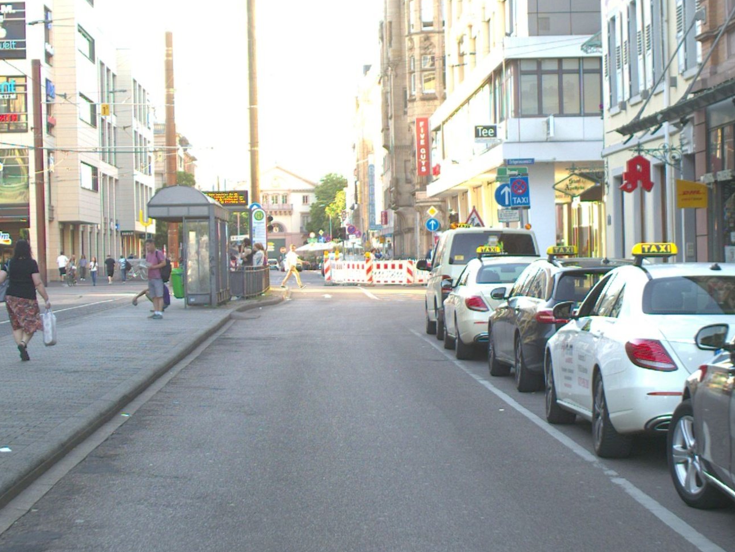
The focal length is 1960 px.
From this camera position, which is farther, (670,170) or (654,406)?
(670,170)

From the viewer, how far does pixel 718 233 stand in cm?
3457

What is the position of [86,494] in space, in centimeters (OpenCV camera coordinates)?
(-182, 140, 1262)

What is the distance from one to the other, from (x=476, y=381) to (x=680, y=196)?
1784cm

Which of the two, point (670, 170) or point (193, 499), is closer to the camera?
point (193, 499)

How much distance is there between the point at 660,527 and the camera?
1121cm

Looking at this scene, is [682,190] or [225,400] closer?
[225,400]

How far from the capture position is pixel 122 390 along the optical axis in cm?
2027

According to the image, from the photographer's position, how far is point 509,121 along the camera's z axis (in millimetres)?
68414

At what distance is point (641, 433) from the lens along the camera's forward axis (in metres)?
14.0

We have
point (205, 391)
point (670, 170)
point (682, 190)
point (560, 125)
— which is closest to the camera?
point (205, 391)

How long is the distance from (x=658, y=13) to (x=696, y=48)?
13.1ft

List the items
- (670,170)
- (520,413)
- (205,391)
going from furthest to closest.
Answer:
(670,170) > (205,391) > (520,413)

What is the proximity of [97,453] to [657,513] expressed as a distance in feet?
16.4

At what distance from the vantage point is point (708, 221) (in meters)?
37.1

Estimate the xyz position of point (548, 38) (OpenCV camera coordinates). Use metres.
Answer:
(5.63, -7.34, 61.22)

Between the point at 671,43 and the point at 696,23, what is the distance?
2.62 metres

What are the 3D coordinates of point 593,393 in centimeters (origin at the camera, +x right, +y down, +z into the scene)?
(180, 93, 1567)

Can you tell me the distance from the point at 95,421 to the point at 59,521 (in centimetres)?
510

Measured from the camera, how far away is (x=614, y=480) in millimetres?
13508

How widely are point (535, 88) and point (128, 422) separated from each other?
44.7 m

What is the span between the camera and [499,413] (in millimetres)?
18955

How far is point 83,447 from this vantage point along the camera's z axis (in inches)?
577
